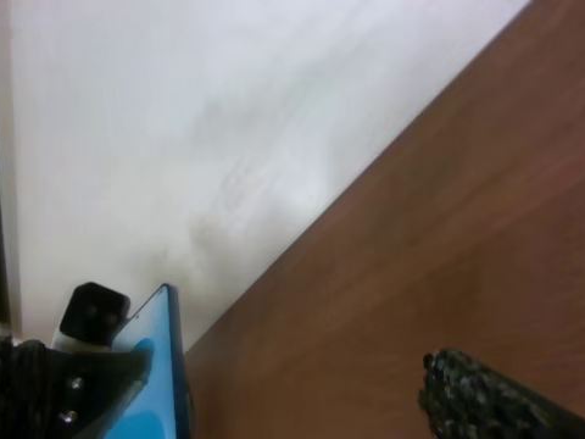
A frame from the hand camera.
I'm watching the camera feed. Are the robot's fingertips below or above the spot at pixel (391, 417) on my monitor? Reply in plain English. The robot's fingertips appear above the spot at pixel (391, 417) in the image.
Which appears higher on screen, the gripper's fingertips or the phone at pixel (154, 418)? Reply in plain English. In the image, the gripper's fingertips appear higher than the phone at pixel (154, 418).
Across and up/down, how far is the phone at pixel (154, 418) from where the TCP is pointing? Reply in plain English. The in-plane displacement between the gripper axis and the phone at pixel (154, 418) amounts to 4.5 cm to the left and 10.2 cm down.
